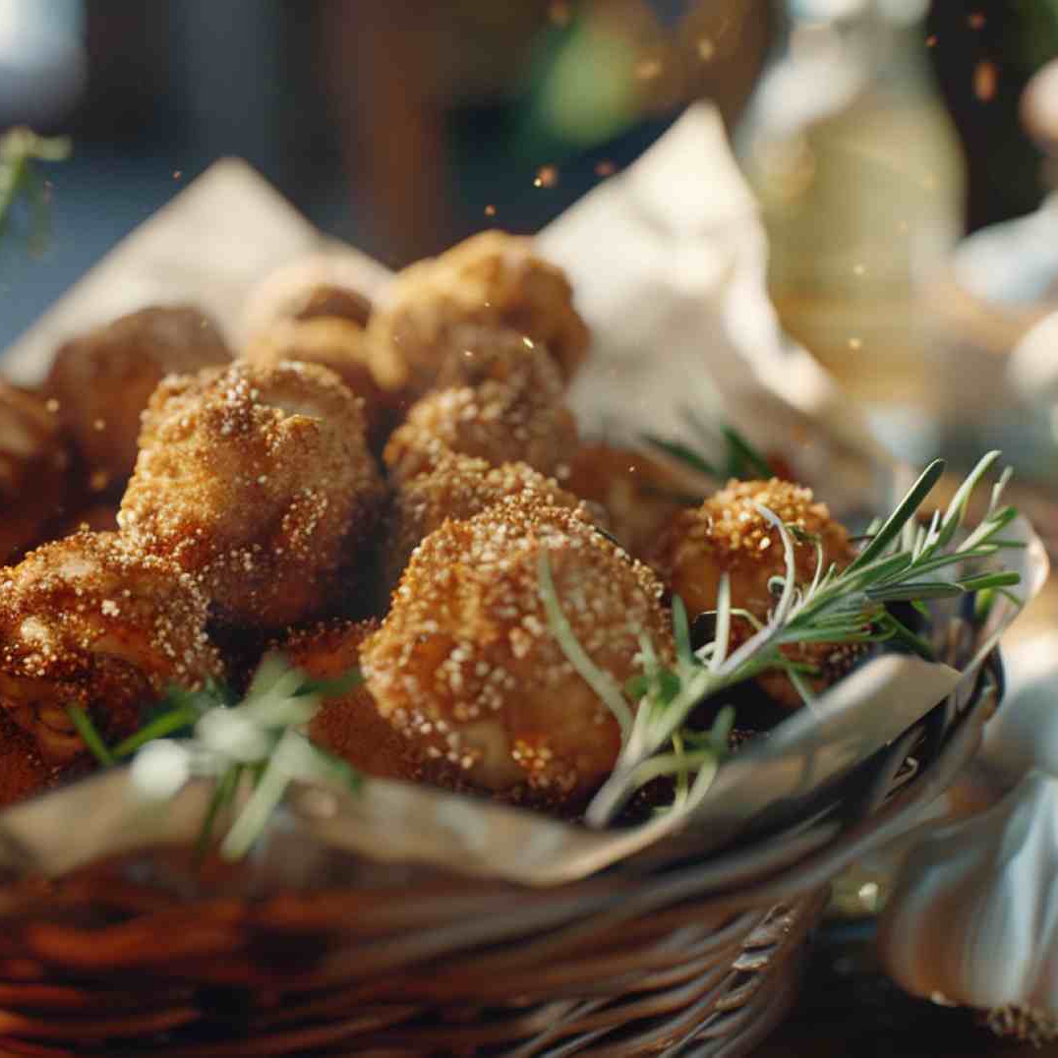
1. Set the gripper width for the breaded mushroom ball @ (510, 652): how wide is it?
4.4 cm
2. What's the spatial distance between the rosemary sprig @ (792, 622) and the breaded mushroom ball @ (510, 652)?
4.3 cm
